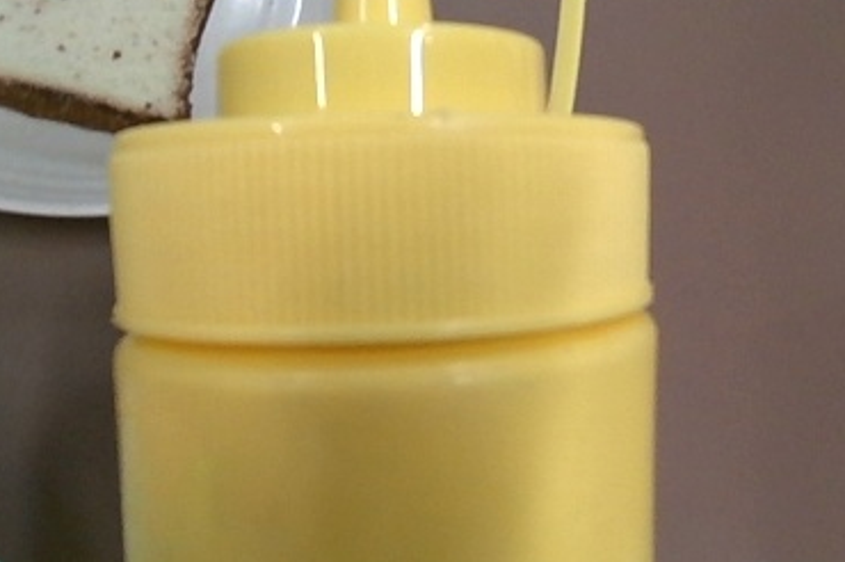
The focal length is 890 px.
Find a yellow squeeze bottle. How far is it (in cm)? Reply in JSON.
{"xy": [389, 346], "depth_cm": 8.0}
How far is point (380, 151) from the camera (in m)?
0.078
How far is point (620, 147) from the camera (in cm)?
9.0
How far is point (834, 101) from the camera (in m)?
0.379
